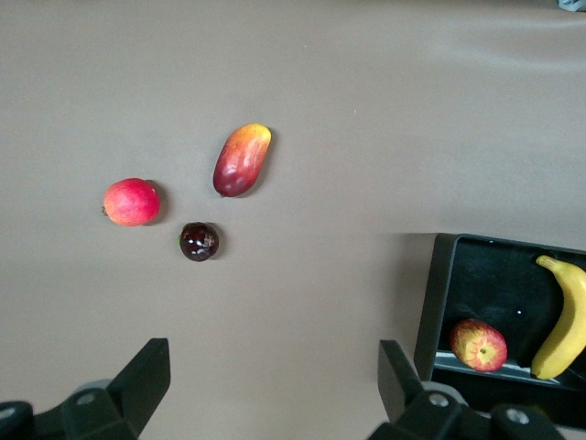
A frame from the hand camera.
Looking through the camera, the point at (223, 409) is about 0.614 meters away.
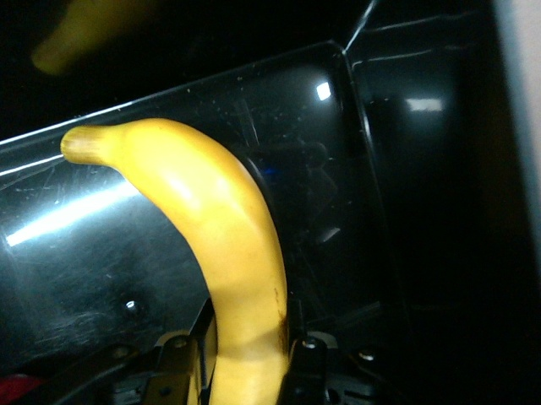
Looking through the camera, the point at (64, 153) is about 0.152 meters away.
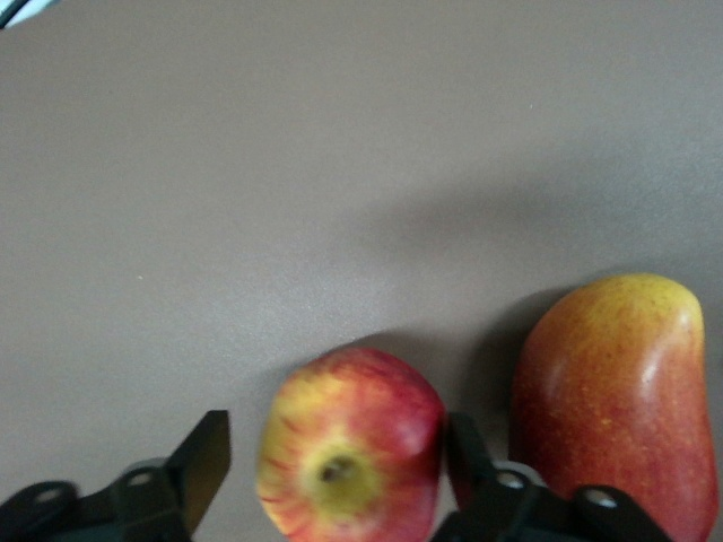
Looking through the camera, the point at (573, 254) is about 0.188 meters away.
